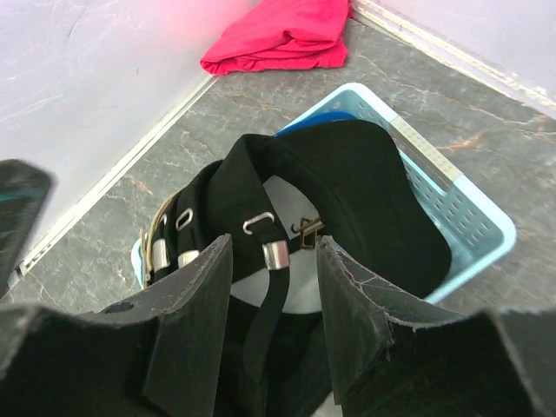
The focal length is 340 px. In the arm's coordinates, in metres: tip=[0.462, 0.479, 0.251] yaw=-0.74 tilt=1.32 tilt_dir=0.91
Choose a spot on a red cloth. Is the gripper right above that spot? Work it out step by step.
Red cloth: pixel (284, 34)
Where the gripper would land: (336, 311)
Offset right in the picture ~ -0.034 m
Offset up in the picture ~ 0.334 m
Picture right, in the arm's axes = (cos(yaw), sin(yaw)) = (cos(-0.74), sin(-0.74)) = (0.738, -0.674)
Picture up, in the arm's axes = (-sin(yaw), cos(yaw)) = (0.674, 0.738)
Move = offset right * picture right + offset up * picture up = -0.034 * (0.738, -0.674) + 0.334 * (0.674, 0.738) = (0.200, 0.269) m
New position = tip + move = (0.462, 0.479) + (0.200, 0.269) = (0.662, 0.748) m
Distance to move = sqrt(0.200**2 + 0.269**2) = 0.335 m
Lined up (within 0.02 m)? 0.335 >= 0.02, so no
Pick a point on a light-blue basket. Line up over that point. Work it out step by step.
Light-blue basket: pixel (479, 232)
Where the gripper would land: (336, 311)
Offset right in the picture ~ 0.133 m
Offset up in the picture ~ 0.052 m
Picture right, in the arm's axes = (cos(yaw), sin(yaw)) = (cos(-0.74), sin(-0.74)) = (0.738, -0.674)
Picture up, in the arm's axes = (-sin(yaw), cos(yaw)) = (0.674, 0.738)
Move = offset right * picture right + offset up * picture up = 0.133 * (0.738, -0.674) + 0.052 * (0.674, 0.738) = (0.133, -0.051) m
New position = tip + move = (0.462, 0.479) + (0.133, -0.051) = (0.595, 0.428) m
Distance to move = sqrt(0.133**2 + (-0.051)**2) = 0.142 m
Already lined up (within 0.02 m)? 0.142 >= 0.02, so no
